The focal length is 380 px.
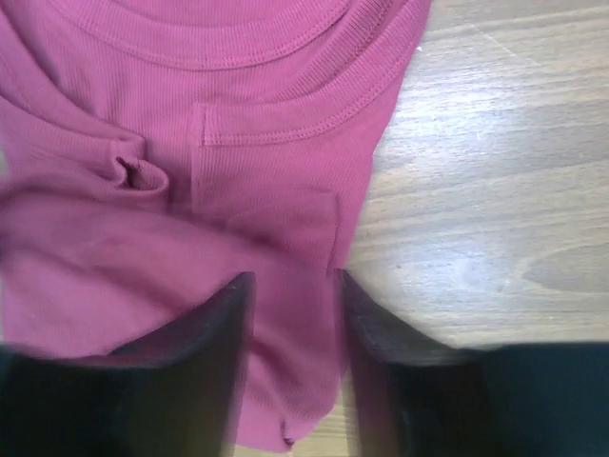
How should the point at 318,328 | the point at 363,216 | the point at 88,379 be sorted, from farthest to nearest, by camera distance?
the point at 363,216 > the point at 318,328 > the point at 88,379

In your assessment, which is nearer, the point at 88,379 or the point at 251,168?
the point at 88,379

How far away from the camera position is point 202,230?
19.1cm

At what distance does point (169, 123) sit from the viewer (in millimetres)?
199

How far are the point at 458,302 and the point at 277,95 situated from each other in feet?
0.484

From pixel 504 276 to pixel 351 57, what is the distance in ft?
0.460

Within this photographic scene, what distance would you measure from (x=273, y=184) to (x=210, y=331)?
4.59 inches

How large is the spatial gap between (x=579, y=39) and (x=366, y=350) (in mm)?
195

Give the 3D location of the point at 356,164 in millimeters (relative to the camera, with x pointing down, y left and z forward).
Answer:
(-34, -25, 191)

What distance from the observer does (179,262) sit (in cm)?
18.6

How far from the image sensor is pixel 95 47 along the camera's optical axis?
0.634 ft

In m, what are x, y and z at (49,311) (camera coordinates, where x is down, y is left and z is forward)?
(0.042, 0.132, 0.192)

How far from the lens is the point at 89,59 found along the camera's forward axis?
0.640 ft

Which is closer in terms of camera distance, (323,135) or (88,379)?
(88,379)

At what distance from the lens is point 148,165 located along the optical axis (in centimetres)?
19.2

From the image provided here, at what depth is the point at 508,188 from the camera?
19.3cm

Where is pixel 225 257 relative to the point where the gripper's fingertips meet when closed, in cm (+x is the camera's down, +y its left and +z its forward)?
(-0.6, 3.4, 3.6)

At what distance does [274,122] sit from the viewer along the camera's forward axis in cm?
18.7

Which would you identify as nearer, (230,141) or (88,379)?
(88,379)

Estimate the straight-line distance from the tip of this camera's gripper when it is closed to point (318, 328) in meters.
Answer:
0.043

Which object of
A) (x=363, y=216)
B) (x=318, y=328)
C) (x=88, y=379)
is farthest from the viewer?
(x=363, y=216)

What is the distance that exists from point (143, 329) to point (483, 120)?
0.198 metres

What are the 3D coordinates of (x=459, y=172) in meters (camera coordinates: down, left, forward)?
(-0.030, -0.079, 0.194)

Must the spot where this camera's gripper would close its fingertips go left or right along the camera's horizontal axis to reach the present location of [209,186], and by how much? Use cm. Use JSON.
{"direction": "left", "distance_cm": 4.4}

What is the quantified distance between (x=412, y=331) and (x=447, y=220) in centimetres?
12.6

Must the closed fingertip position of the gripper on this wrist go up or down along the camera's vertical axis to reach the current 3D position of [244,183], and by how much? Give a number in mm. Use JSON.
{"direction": "up", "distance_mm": 44}

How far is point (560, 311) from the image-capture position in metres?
0.205
